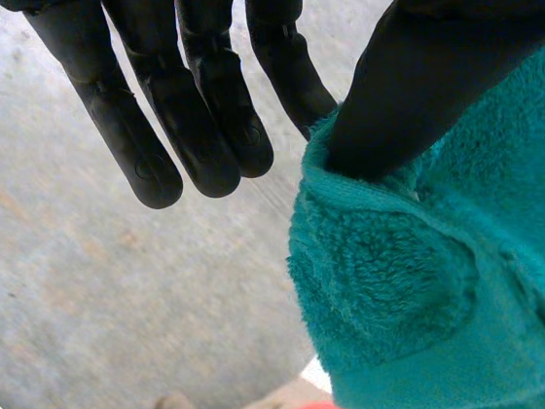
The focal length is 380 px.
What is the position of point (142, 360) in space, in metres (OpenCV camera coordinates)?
(-0.228, 0.274, 0.661)

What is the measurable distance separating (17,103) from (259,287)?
53.9cm

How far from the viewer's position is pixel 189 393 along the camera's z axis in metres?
0.679

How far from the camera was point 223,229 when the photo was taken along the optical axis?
720mm

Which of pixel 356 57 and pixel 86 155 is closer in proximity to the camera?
pixel 86 155

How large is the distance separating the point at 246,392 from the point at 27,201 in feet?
1.695

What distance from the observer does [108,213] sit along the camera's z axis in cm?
66.4

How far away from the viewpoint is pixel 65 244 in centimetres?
64.0

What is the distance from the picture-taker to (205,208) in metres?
0.714

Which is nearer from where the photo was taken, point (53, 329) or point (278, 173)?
point (53, 329)

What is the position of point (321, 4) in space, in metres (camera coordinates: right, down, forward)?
(0.105, -0.432, 0.820)

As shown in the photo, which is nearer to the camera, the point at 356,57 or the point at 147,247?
the point at 147,247

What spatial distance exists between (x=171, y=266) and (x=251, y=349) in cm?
21.6

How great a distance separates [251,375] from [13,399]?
0.396 metres

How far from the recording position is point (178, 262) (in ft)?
2.269

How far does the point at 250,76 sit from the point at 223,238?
326 millimetres

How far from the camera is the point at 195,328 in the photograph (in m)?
0.691

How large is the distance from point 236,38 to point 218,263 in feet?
1.466

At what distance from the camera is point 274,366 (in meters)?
0.728

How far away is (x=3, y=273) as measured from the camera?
2.000 feet

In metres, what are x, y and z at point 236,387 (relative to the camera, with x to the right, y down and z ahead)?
(-0.068, 0.337, 0.703)
